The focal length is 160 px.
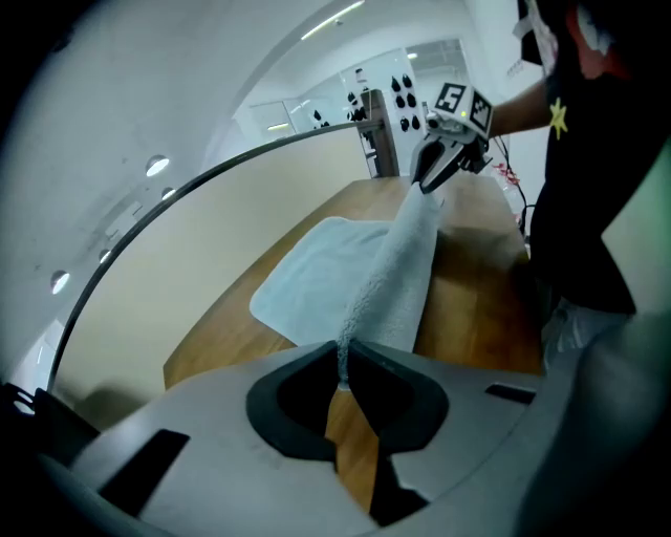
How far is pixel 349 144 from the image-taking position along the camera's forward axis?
63.3 cm

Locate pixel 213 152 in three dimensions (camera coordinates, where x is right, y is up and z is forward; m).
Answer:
(-2.784, 2.549, 2.480)

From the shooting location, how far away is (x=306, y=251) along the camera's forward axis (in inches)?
14.19

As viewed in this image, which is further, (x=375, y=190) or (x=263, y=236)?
(x=375, y=190)

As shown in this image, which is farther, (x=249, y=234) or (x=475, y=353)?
(x=249, y=234)

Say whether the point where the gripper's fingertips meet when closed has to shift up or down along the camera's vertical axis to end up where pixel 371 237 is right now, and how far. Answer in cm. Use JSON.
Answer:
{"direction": "up", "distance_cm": 11.6}

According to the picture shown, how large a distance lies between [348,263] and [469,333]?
212 millimetres

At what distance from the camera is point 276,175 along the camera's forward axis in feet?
1.376

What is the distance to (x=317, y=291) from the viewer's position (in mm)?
264

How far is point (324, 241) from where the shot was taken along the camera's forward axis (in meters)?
0.366

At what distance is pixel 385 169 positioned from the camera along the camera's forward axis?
1.121m

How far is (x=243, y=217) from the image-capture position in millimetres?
377

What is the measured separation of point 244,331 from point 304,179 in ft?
1.617

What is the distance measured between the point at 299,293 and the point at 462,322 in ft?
0.820

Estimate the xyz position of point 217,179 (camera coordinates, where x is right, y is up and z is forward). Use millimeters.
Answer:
(-296, 214, 300)

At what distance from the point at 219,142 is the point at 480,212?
410.8cm

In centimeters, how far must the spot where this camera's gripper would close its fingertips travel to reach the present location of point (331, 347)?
2.2

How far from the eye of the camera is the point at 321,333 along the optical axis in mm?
207

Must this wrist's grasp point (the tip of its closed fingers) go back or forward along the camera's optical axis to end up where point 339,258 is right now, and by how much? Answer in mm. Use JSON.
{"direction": "forward", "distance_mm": 197}

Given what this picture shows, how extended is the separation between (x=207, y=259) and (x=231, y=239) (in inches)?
3.13

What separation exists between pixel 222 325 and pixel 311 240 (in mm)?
283

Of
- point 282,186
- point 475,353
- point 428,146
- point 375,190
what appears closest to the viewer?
point 475,353

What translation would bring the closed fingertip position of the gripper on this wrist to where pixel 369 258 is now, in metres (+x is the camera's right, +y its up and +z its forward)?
(0.047, 0.069, 0.171)

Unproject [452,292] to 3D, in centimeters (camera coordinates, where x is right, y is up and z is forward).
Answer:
(15.4, -3.4, 18.7)

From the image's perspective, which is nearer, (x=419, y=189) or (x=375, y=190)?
(x=419, y=189)

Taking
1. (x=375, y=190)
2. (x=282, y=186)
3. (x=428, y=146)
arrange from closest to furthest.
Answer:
(x=428, y=146), (x=282, y=186), (x=375, y=190)

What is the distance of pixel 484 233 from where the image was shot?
23.1cm
